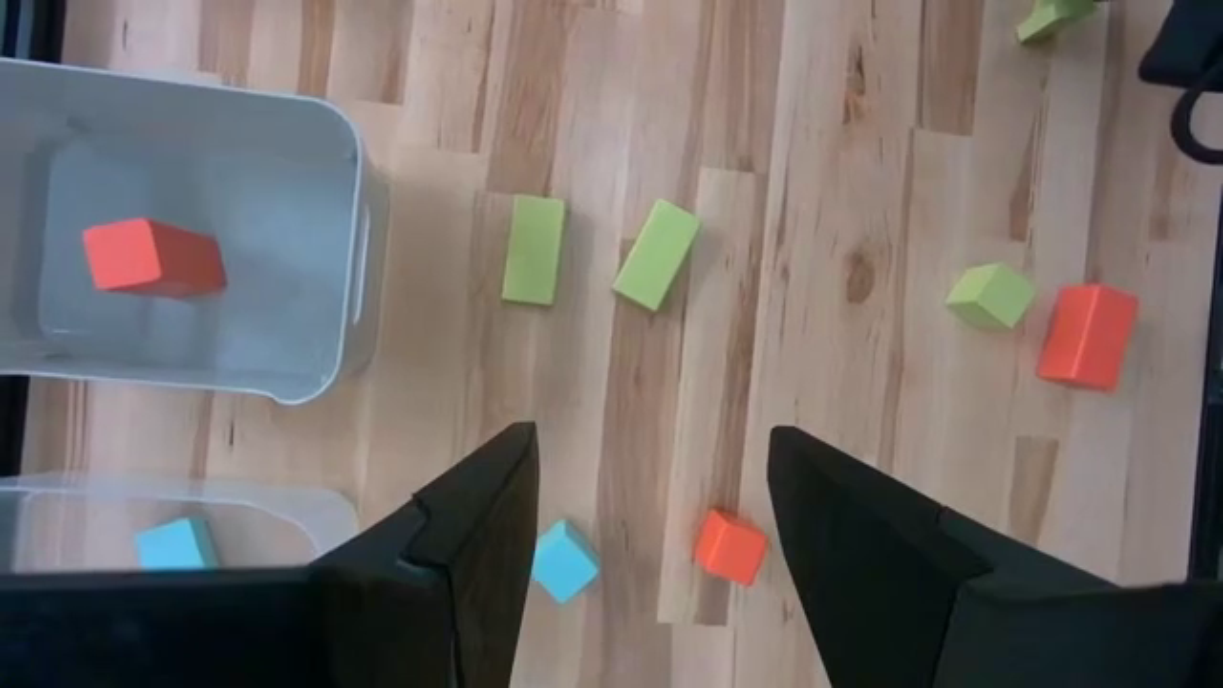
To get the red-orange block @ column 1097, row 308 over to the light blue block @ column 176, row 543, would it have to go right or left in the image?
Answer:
Left
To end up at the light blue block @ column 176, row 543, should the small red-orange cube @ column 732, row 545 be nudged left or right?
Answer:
Left
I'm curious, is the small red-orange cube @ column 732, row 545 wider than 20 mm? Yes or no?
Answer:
Yes
